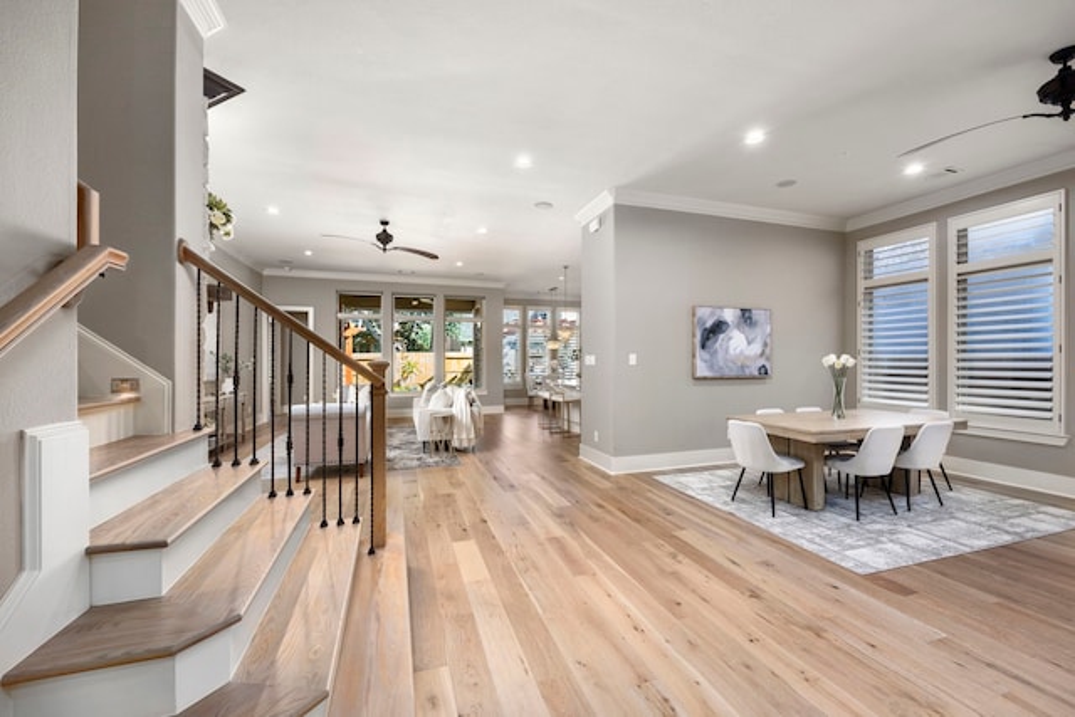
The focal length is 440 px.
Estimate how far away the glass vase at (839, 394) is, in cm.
419.9
